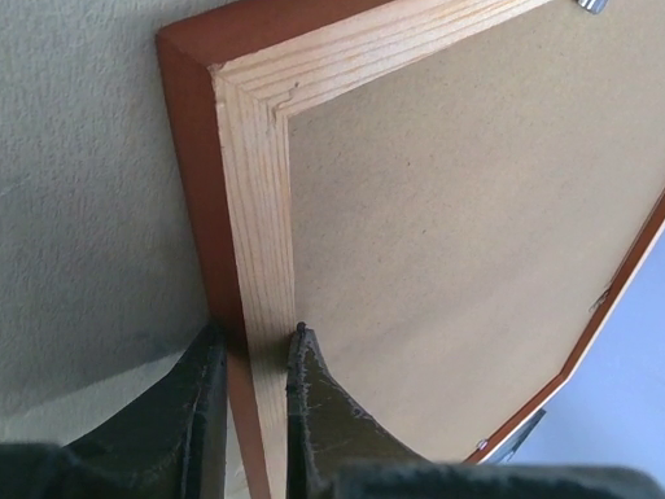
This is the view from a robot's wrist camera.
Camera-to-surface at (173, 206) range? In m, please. 0.112m.
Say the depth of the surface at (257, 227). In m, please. 0.105m.
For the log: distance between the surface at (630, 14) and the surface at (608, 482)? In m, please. 0.191m.
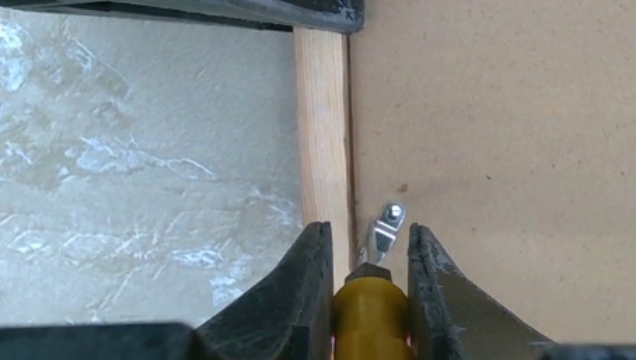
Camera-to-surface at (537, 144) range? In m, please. 0.193m.
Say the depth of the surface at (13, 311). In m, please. 0.222m.
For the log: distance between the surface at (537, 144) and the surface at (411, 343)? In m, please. 0.108m.
